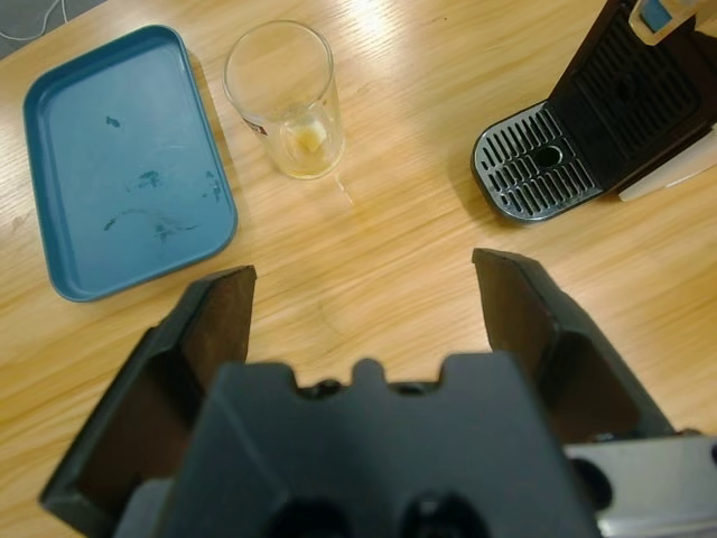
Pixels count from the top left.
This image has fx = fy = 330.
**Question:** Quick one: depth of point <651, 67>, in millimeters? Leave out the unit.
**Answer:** 166

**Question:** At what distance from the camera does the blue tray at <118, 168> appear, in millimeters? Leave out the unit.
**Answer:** 296

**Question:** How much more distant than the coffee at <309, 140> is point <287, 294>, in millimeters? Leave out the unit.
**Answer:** 39

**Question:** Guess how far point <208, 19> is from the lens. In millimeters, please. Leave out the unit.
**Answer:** 312

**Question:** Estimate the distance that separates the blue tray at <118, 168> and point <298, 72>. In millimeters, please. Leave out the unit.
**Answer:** 185

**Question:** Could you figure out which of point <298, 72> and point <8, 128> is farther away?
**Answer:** point <8, 128>

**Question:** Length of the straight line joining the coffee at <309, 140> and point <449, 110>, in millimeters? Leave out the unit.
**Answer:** 131

